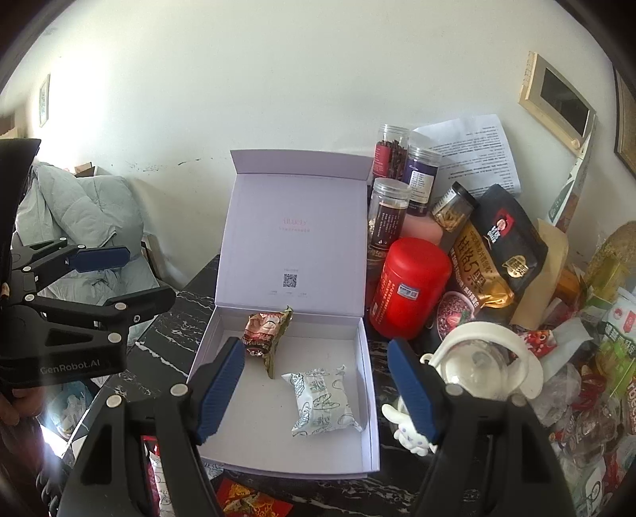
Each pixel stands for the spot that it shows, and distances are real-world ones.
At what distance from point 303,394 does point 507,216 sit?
36.1cm

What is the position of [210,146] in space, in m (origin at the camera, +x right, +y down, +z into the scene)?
(-0.268, -0.328, 0.517)

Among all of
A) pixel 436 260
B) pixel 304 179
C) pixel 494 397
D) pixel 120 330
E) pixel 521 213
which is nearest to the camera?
pixel 120 330

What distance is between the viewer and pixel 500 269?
0.25 meters

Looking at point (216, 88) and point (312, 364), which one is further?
point (216, 88)

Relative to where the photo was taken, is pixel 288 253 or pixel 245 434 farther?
pixel 288 253

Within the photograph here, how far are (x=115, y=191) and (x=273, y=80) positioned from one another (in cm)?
65.2

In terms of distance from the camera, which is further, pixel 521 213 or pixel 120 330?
pixel 521 213

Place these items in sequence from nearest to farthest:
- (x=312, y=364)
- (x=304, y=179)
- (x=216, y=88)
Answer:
(x=312, y=364)
(x=304, y=179)
(x=216, y=88)

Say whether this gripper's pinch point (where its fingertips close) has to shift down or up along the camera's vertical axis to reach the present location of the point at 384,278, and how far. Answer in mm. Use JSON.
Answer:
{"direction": "up", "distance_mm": 32}

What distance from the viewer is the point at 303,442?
25.0cm

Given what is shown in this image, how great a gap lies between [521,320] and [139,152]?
1.08 m

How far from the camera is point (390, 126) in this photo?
35.6 centimetres

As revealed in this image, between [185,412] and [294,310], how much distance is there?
286 millimetres

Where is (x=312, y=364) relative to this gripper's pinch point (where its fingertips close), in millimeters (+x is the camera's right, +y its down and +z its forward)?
(-6, 94, 215)

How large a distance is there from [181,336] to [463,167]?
1.931 ft

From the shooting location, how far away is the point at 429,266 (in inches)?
12.12

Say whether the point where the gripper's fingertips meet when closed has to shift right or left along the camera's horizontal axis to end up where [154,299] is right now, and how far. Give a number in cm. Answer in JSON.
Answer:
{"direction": "left", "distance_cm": 10.1}

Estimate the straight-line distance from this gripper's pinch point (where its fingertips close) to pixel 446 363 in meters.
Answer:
0.14

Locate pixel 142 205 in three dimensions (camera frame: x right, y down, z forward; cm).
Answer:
(-63.0, -25.4, 69.7)

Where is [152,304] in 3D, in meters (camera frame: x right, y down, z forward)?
(-0.100, 0.018, 0.125)

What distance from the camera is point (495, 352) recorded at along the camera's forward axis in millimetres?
177

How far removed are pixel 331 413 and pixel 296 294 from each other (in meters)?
0.17

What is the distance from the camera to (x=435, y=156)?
1.087 feet

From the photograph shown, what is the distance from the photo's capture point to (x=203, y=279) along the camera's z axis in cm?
47.5

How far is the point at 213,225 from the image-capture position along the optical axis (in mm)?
661

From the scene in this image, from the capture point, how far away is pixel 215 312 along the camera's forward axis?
33.9 cm
